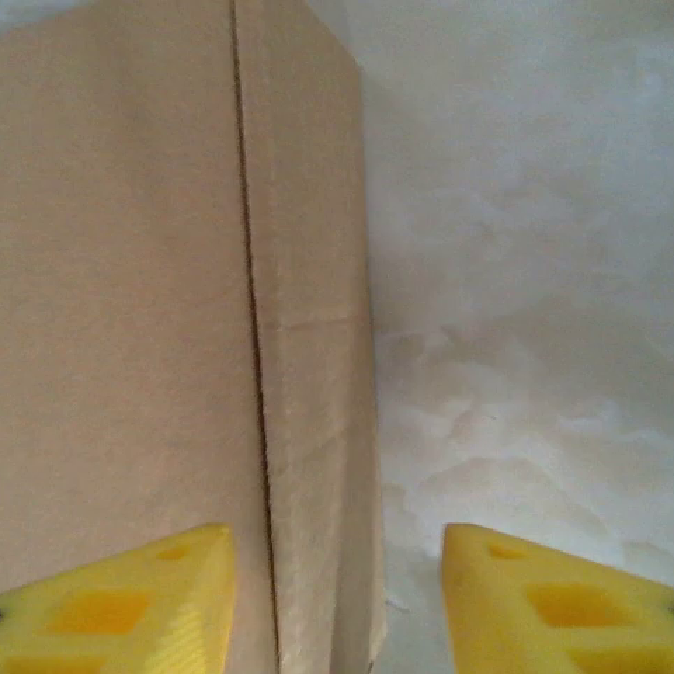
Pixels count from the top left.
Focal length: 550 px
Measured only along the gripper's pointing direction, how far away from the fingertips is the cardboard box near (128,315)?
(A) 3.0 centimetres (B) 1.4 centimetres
(A)
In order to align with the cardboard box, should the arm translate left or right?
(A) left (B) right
(A)
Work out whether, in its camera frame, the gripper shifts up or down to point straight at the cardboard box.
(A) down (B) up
(B)
